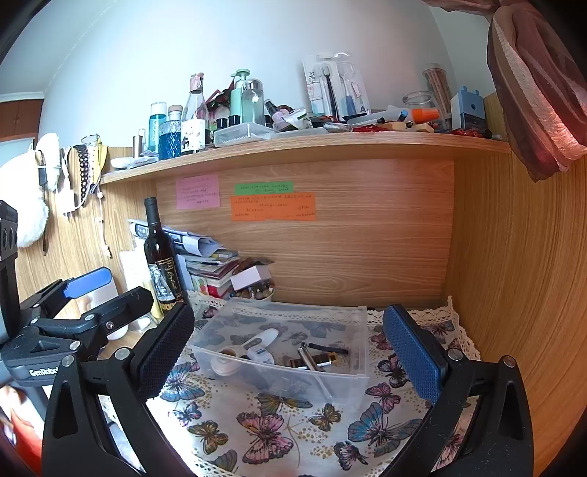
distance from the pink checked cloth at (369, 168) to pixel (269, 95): Not in the image
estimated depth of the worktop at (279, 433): 21.1 cm
